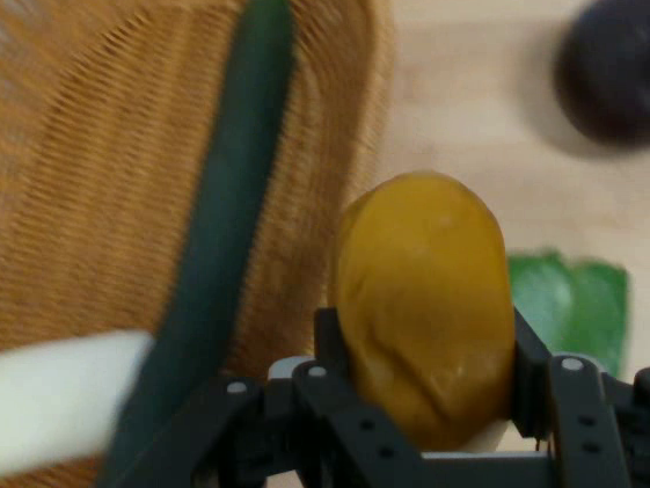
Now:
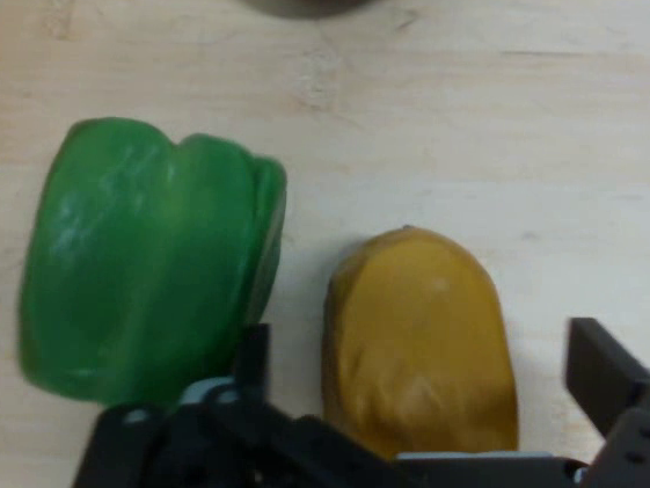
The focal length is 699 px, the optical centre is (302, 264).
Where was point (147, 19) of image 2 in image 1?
[490, 175]
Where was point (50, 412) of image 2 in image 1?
hidden
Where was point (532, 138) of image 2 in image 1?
out of view
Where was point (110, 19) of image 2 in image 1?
[464, 176]
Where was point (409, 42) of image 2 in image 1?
out of view
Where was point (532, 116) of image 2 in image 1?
out of view
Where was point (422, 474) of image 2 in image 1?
on the gripper
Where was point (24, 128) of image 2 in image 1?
hidden
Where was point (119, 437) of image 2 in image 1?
on the gripper
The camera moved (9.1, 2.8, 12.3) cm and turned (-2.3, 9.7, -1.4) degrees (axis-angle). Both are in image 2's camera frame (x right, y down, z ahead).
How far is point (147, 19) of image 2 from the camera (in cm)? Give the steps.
Match in image 1: (490, 175)
Lens distortion: small
Without the rotation = (490, 175) rotated by (2.3, -9.7, 1.4) degrees = (371, 153)
Parallax in x = 371 - 147 = 224 px
Pixels from centre = 371 - 302 = 69 px
Depth = (focal length * move right - pixels from centre * move ahead) / parallax = (699 * 9.1 - 69 * 12.3) / 224 = (6360.9 - 848.7) / 224 = 5512.2 / 224 = 24.6 cm
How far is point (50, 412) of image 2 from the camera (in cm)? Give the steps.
Match in image 1: hidden, so can't triangulate
Depth ≈ 22.3 cm
